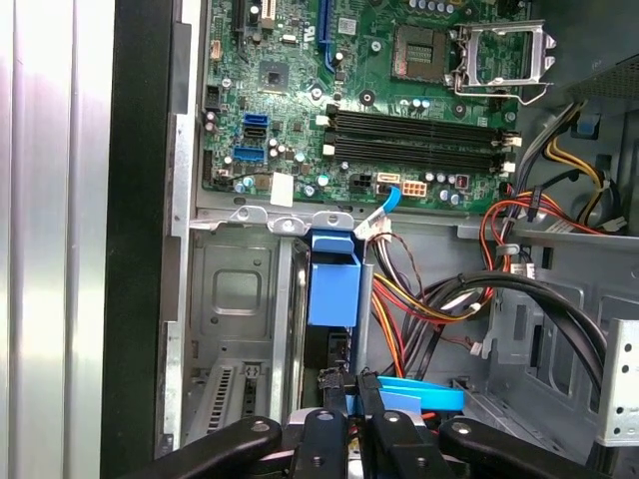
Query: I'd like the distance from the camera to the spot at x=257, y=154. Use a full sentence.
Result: The spot at x=257, y=154 has a depth from the camera of 11.5 inches.
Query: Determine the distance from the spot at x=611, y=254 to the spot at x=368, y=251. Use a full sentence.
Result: Going straight from the spot at x=611, y=254 to the spot at x=368, y=251 covers 6.2 inches.
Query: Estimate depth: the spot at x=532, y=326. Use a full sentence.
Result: From the lens, the spot at x=532, y=326 is about 11.4 inches away.
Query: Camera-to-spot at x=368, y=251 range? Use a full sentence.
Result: In camera coordinates, the spot at x=368, y=251 has a depth of 12.5 inches.
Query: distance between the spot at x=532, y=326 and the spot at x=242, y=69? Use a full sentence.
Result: The vector from the spot at x=532, y=326 to the spot at x=242, y=69 has a length of 11.3 inches.
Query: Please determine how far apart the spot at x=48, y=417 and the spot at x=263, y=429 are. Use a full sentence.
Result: A straight line from the spot at x=48, y=417 to the spot at x=263, y=429 would be 3.5 inches long.
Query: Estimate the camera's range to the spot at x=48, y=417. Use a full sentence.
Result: The estimated depth of the spot at x=48, y=417 from the camera is 5.4 inches.
